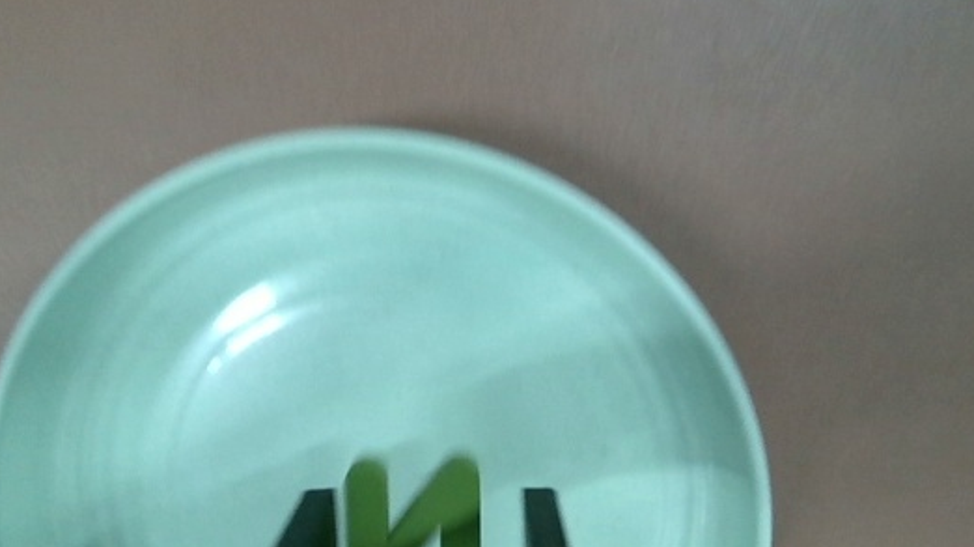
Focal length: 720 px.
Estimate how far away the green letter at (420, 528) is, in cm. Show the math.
Physical size ≈ 2.9 cm
Edges: (348, 530), (478, 527)
Size in the image = √((478 − 348)² + (530 − 527)²) = 130 px
Distance from the camera = focal length × physical size / size in the image = 720 × 2.9 / 130 = 16.1 cm
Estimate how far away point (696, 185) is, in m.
0.189
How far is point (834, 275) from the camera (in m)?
0.190
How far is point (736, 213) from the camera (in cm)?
19.0
